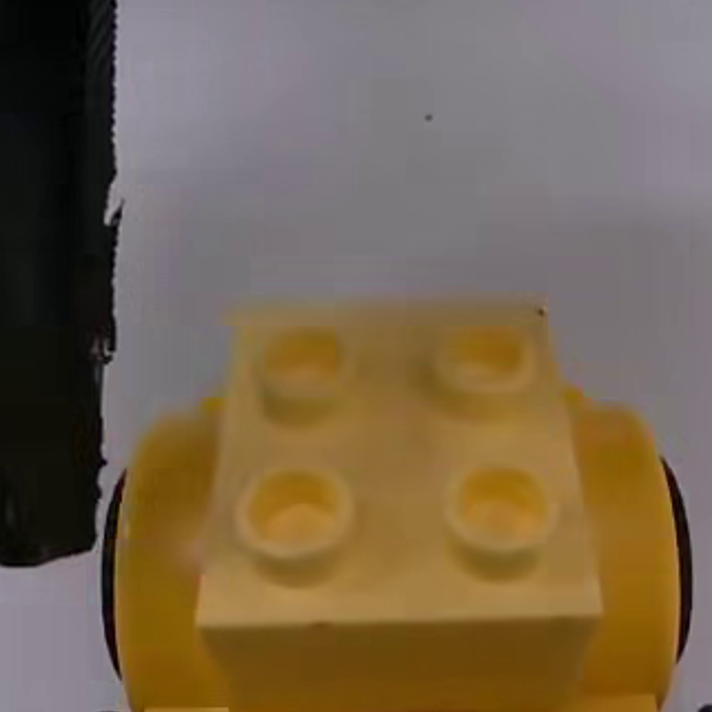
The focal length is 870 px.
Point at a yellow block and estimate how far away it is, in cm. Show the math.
Pixel: (398, 542)
Edges: (209, 514), (584, 507)
Apparent size = √((584 - 209)² + (514 - 507)²) = 375 px
Real size ≈ 3.1 cm
Distance = focal length · real size / apparent size = 870 · 3.1 / 375 = 7.2 cm
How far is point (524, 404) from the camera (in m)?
0.079
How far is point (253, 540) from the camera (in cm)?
6.8
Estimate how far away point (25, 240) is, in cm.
6.3
